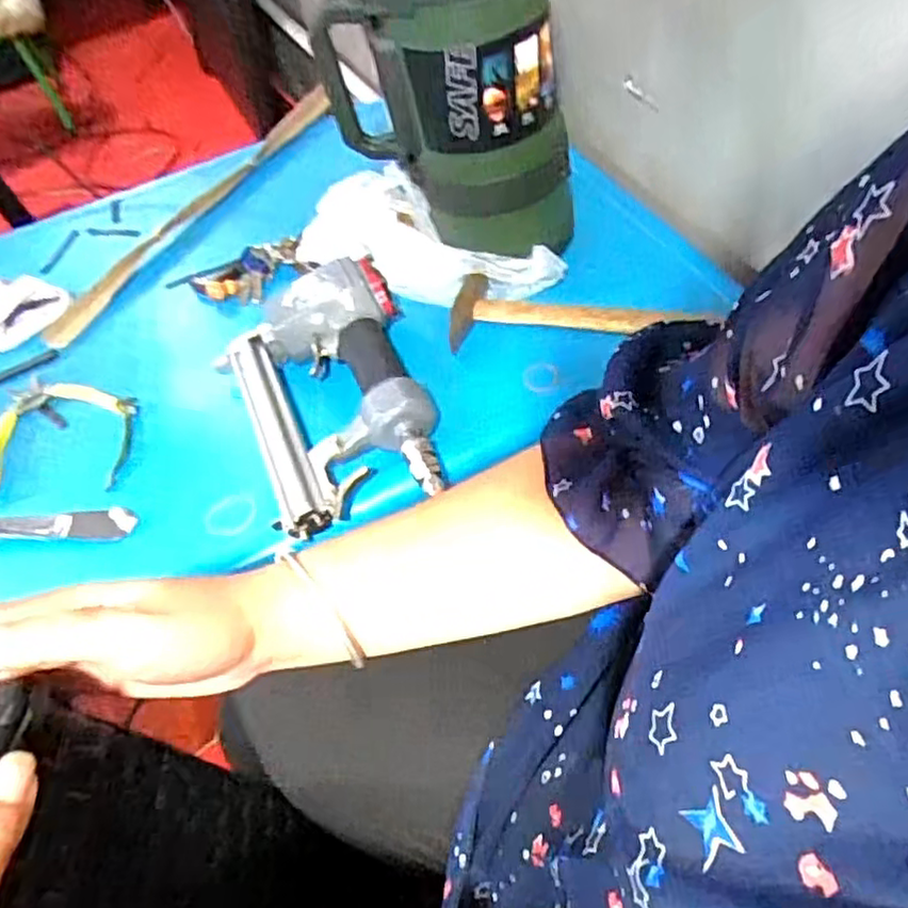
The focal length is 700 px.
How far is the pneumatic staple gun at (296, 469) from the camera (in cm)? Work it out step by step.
Opposite edges: (339, 259), (426, 495)
True size ≈ 20.6 cm
Size in the image = √((426 - 339)² + (495 - 259)²) = 252 px
Distance = focal length × true size / size in the image = 700 × 20.6 / 252 = 57.2 cm
